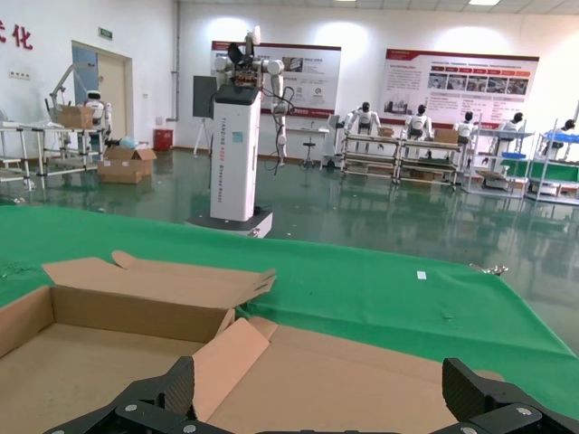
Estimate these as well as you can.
I'm about to grab the box @ x=71, y=117. How wide is it? Answer: around 1.0 ft
How long is the box @ x=71, y=117, as best you can tell? Answer: around 1.4 ft
Guess how far the box @ x=71, y=117 is from the lens. Answer: around 15.3 ft
